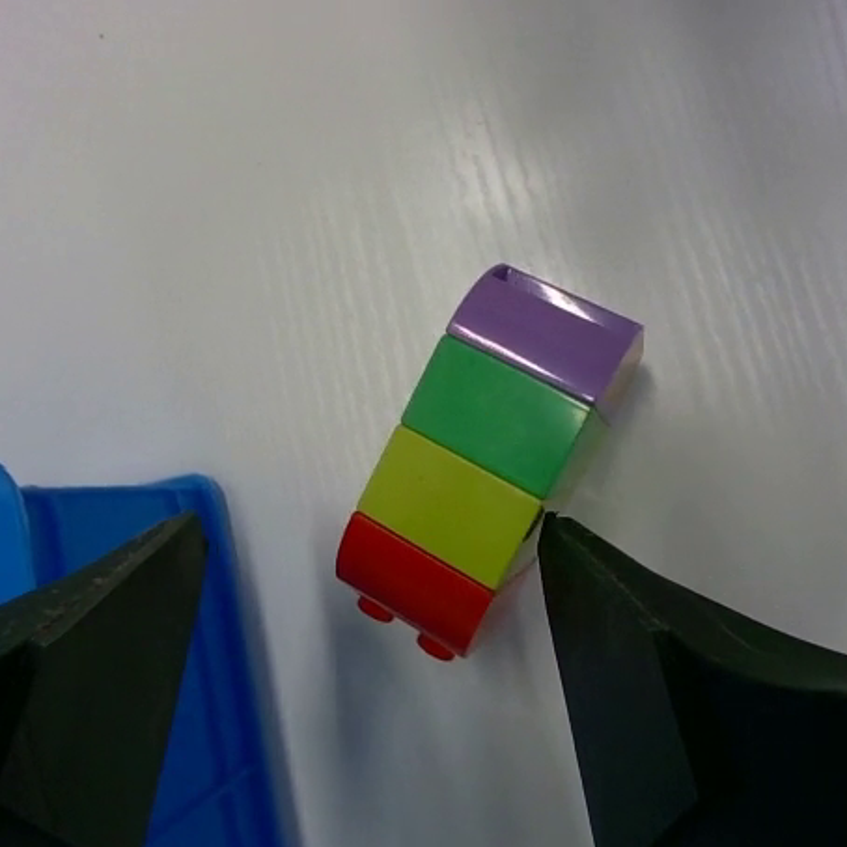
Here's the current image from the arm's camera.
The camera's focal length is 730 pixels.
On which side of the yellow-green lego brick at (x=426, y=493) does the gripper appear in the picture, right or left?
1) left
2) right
1)
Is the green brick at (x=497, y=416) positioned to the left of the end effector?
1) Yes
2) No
2)
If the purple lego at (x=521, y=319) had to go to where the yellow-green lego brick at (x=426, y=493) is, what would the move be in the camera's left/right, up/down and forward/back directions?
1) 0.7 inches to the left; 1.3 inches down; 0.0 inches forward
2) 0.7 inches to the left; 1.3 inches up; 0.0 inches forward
1)
